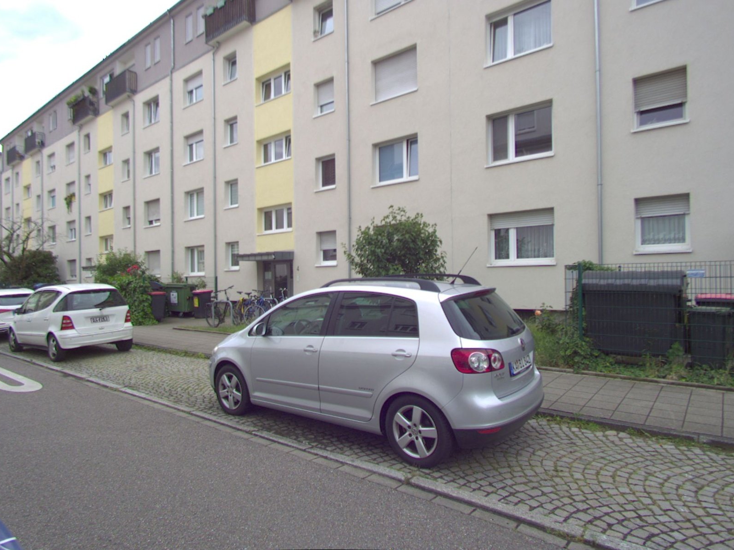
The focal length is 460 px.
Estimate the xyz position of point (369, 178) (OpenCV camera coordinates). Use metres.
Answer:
(0.04, -3.15, 15.45)

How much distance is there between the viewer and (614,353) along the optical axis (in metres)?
6.97

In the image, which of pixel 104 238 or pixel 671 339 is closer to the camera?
pixel 671 339

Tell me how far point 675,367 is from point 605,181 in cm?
618

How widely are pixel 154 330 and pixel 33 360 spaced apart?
14.6 ft

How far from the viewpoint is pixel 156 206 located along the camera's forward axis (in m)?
24.4

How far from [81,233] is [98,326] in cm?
2520

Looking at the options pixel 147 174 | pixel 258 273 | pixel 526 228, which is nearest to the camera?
pixel 526 228

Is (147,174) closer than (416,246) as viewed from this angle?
No

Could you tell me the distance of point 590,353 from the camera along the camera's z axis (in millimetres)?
6895

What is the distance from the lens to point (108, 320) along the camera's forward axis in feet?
32.1

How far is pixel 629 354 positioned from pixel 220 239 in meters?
17.5

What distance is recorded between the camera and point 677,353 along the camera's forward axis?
646 centimetres

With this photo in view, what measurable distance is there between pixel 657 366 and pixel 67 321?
34.1 feet

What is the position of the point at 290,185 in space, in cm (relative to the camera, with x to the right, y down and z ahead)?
(-304, -339, 1773)

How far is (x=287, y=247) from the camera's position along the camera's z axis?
58.5 feet

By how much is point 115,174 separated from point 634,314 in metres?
28.6

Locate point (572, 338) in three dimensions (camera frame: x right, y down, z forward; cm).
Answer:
(306, 91, 712)

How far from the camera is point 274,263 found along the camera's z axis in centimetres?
1872

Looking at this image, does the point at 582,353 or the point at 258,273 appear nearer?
the point at 582,353

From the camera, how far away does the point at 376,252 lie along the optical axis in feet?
34.6

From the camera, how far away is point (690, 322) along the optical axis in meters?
6.36

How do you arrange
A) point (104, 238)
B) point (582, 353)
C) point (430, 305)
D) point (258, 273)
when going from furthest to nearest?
point (104, 238) → point (258, 273) → point (582, 353) → point (430, 305)
